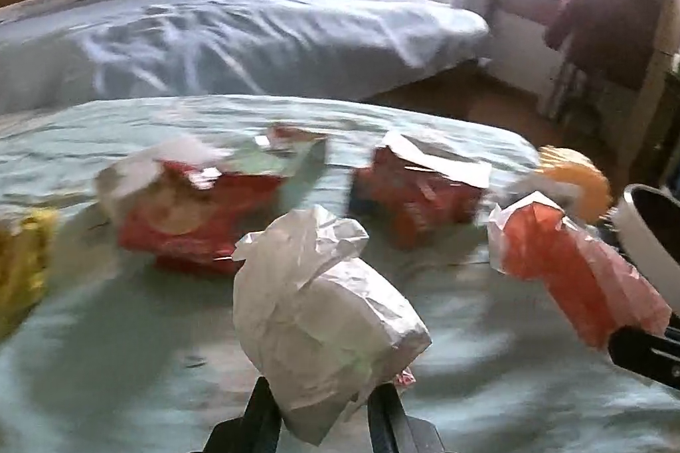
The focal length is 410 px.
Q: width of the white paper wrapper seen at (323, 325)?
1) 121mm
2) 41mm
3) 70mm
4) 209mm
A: 2
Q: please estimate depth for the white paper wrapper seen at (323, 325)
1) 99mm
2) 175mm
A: 1
